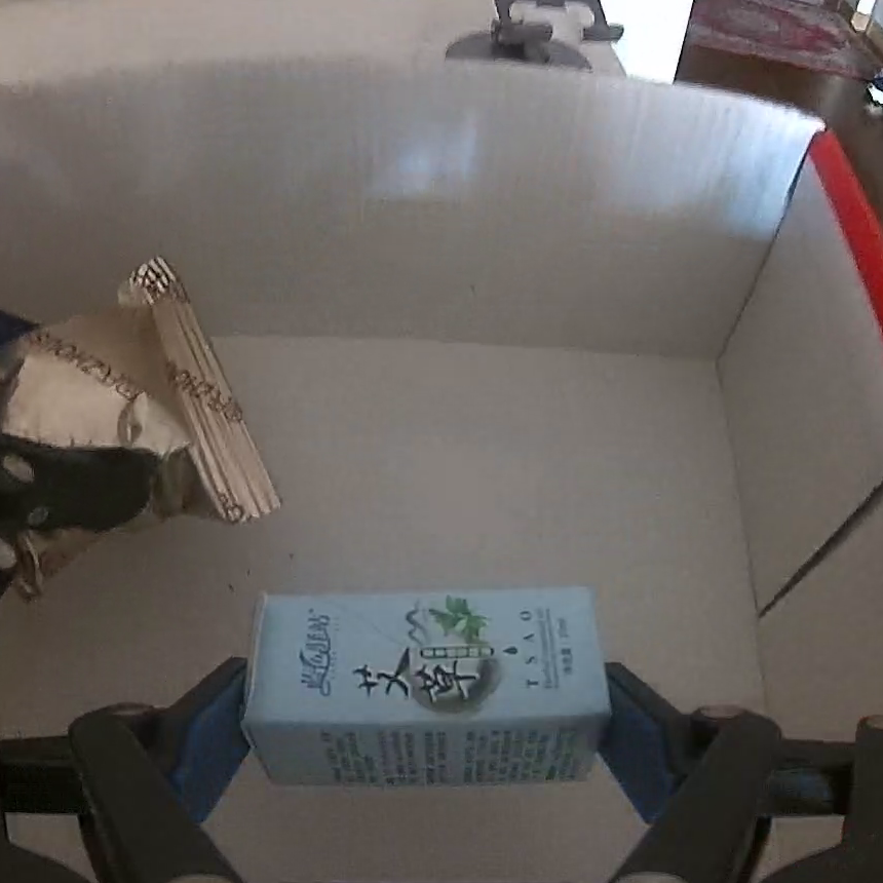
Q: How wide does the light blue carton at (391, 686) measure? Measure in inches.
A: 1.4 inches
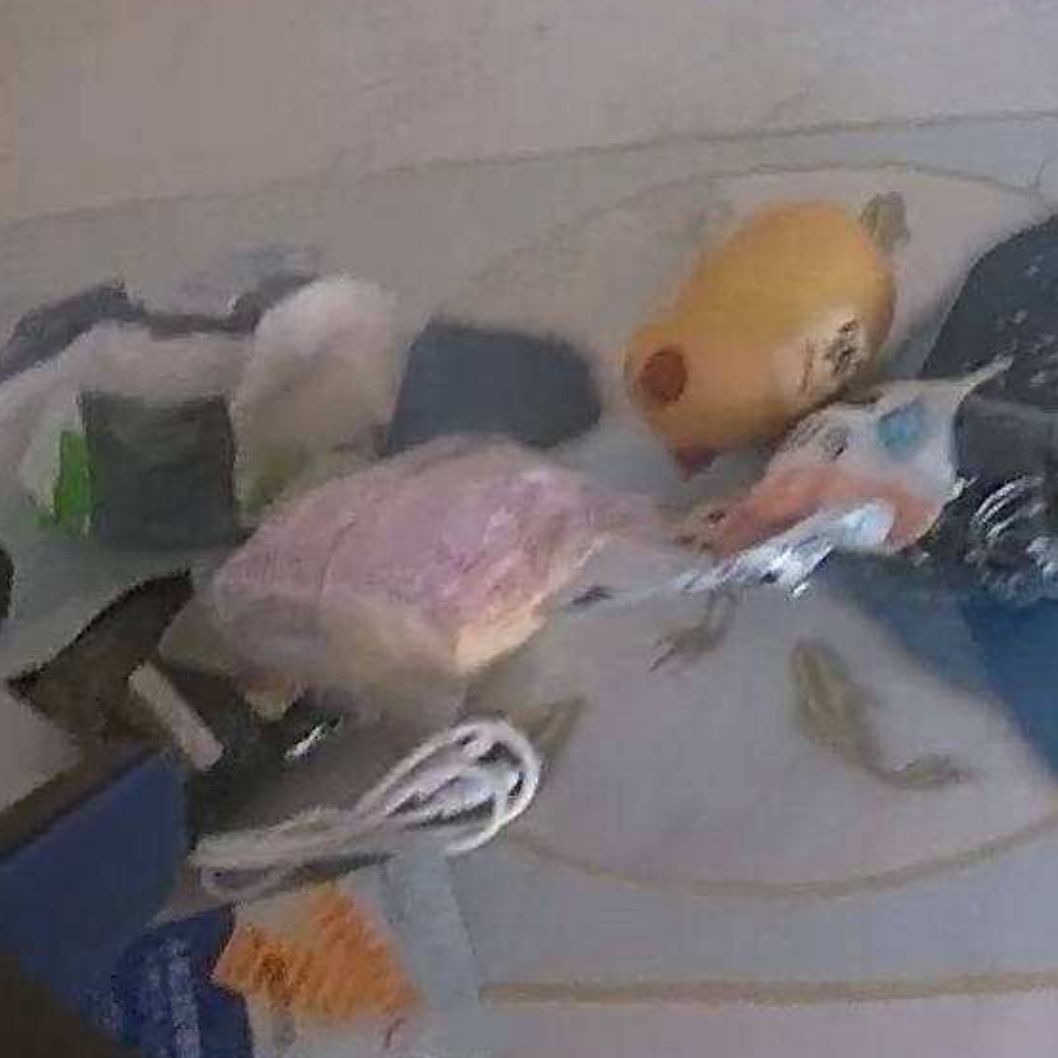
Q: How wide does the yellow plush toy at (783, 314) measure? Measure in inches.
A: 1.8 inches
